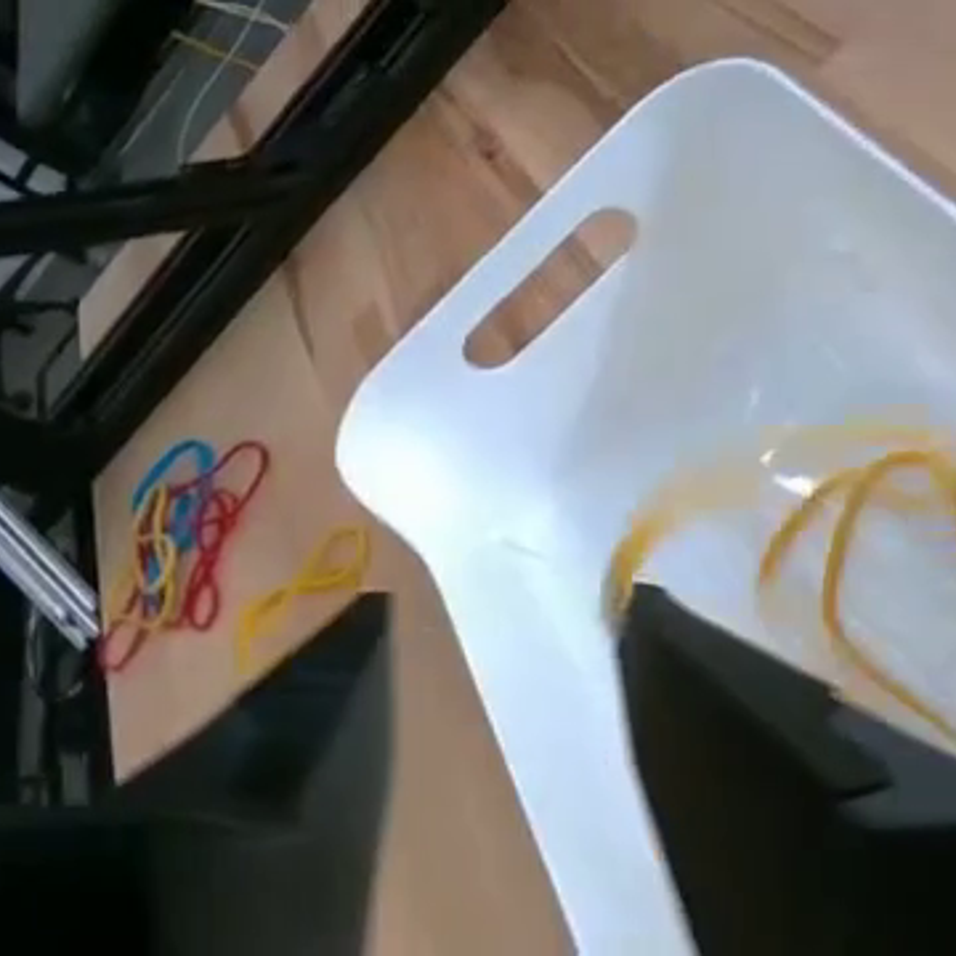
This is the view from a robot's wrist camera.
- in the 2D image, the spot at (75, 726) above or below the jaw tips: below
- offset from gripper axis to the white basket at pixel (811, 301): right by 3.4 inches, then up by 0.8 inches
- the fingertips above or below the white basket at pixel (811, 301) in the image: below
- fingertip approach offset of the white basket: 5.1 inches
